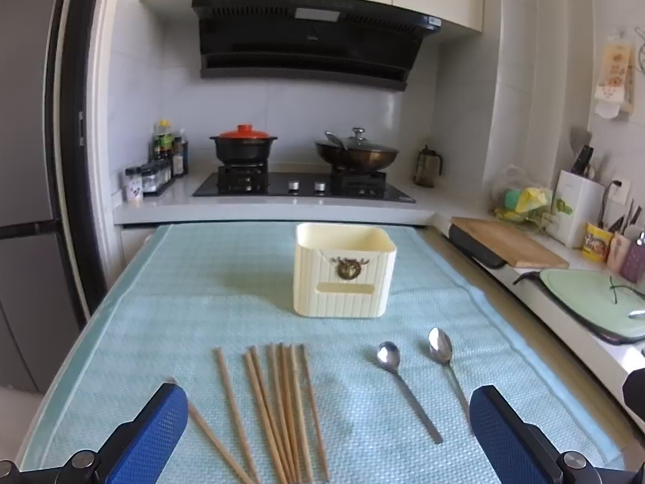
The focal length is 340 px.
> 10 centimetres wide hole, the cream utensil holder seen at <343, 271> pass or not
no
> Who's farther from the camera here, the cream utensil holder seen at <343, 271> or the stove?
the stove
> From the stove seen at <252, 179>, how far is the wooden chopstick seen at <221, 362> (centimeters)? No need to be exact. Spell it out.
eighty-five centimetres
